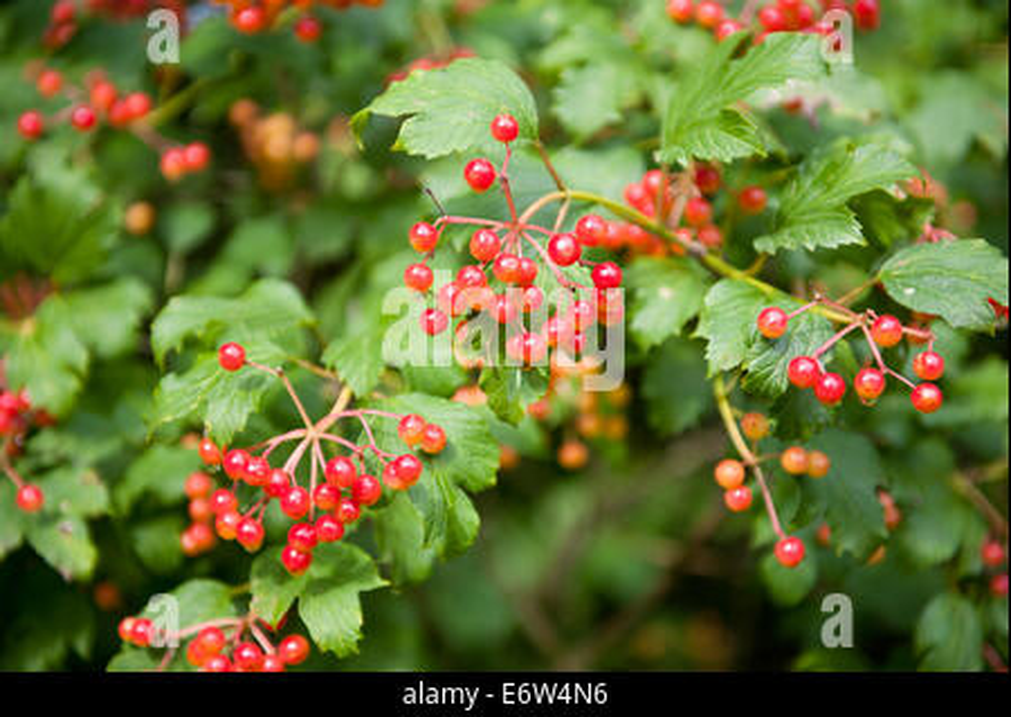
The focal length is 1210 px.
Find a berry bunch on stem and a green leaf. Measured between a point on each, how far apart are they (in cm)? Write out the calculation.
Berry bunch on stem: pixel (284, 484), depth ~ 38.5 cm
Green leaf: pixel (454, 106), depth ~ 39.8 cm
Difference across the image ~ 13.4 cm
Depth difference = 39.8 - 38.5 = 1.3 cm
Straight-line distance = sqrt(difference across the image**2 + depth difference**2) = sqrt(13.4**2 + 1.3**2) = 13.5 cm
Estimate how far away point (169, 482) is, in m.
0.48
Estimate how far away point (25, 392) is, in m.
0.47
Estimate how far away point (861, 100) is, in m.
0.49
